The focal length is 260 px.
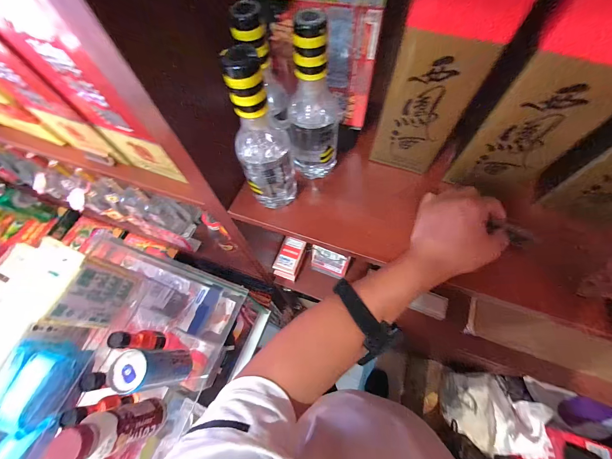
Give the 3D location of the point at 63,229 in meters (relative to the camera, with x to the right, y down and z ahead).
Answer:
(-0.875, -0.001, 0.932)

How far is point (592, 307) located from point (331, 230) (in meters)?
0.323

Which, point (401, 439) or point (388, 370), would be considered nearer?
point (401, 439)

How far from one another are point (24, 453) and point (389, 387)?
1.208m

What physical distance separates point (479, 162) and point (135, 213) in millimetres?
835

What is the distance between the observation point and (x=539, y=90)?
0.807 feet

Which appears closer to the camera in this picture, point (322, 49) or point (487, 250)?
point (322, 49)

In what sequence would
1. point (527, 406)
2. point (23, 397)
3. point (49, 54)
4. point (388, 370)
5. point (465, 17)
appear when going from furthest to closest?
1. point (388, 370)
2. point (527, 406)
3. point (23, 397)
4. point (49, 54)
5. point (465, 17)

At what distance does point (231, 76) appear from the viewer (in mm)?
220

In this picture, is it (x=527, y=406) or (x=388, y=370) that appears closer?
(x=527, y=406)

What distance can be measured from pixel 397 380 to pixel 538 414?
59.1 centimetres

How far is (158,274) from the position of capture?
68.3 cm

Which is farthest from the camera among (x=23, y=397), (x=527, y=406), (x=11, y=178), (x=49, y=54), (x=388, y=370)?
(x=388, y=370)

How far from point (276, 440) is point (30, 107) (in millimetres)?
553

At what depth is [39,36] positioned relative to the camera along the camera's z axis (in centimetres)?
23.8

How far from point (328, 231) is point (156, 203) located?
0.525 m

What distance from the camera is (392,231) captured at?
15.04 inches

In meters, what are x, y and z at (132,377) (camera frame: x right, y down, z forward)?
(-0.239, 0.204, 0.357)

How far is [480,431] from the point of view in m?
0.711

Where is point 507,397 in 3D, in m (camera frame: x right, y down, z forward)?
(0.595, 0.495, 0.763)

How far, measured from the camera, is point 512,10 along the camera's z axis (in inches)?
8.27

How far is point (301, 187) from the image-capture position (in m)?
0.405

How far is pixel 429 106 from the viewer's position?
305mm
